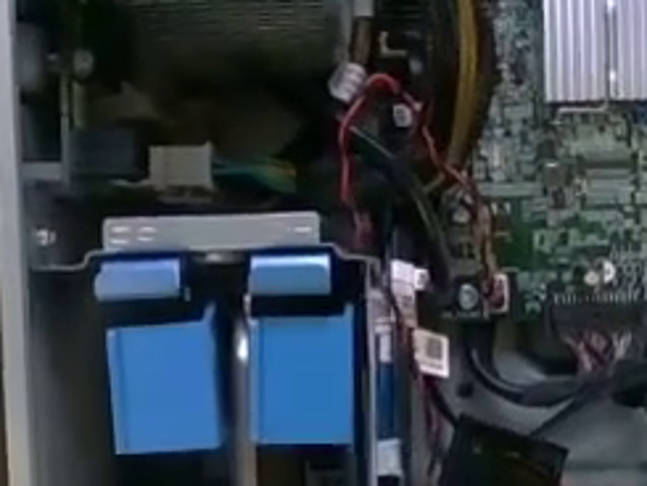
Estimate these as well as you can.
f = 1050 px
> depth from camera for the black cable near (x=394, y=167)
Its depth is about 27.2cm.
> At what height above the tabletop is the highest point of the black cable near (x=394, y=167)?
Its top is 9.4cm up.
